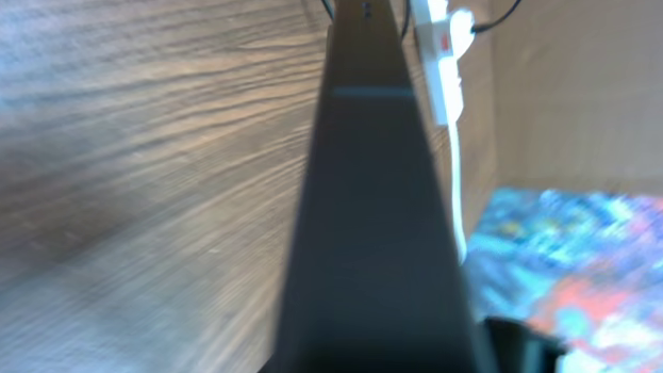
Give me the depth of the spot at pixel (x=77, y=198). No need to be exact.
16 cm
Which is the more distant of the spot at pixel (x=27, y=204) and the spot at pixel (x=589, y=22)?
the spot at pixel (x=589, y=22)
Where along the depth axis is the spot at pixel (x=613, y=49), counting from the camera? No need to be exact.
66 cm
